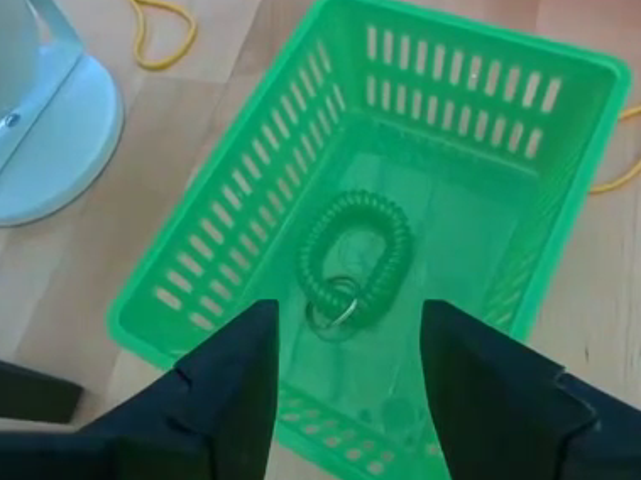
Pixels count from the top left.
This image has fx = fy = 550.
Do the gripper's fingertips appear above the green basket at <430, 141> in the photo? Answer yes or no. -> No
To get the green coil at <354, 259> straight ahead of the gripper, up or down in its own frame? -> down
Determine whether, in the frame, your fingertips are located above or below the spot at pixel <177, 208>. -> Below
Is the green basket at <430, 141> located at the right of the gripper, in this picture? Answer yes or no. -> Yes
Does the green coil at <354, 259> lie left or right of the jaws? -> right
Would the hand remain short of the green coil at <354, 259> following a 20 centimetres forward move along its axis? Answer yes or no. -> No
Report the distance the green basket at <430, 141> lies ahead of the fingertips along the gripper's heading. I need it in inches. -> 5.5
